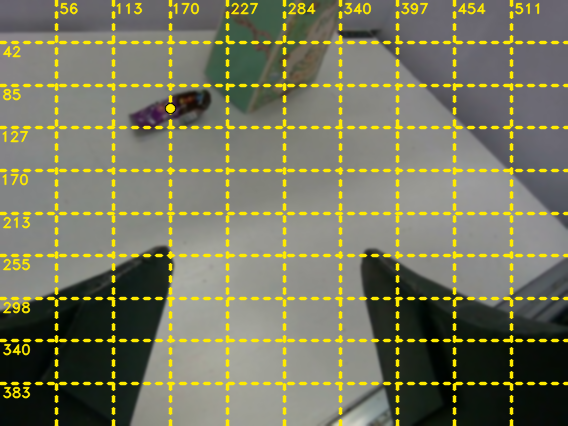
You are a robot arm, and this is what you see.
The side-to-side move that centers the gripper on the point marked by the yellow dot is 15.3 centimeters to the left.
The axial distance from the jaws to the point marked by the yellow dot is 36.0 centimeters.
